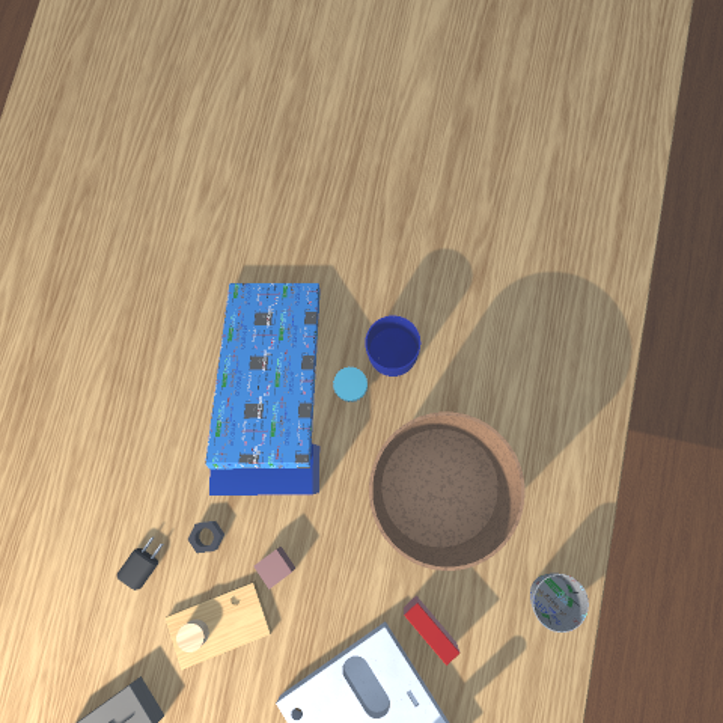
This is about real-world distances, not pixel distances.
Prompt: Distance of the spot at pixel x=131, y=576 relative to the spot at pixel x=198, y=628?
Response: 9.5 cm

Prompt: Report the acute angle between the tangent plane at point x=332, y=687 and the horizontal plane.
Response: 0°

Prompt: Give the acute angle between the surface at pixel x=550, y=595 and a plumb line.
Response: 90°

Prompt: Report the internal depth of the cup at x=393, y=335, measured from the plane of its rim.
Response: 5.1 cm

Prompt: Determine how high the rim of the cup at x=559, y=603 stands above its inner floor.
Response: 4.9 cm

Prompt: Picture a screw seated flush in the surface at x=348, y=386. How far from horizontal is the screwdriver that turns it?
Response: 90°

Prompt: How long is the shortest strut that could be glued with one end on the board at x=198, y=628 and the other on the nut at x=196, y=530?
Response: 4.7 cm

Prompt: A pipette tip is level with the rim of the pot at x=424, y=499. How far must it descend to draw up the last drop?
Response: 10.6 cm

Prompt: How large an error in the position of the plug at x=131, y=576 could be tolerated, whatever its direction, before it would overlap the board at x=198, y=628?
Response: 4.2 cm

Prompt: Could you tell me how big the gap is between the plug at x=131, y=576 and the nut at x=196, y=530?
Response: 3.0 cm

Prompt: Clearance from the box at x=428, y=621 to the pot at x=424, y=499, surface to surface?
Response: 4.9 cm

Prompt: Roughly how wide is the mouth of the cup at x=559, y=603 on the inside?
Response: 5.6 cm

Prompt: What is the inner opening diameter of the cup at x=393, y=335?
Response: 5.8 cm

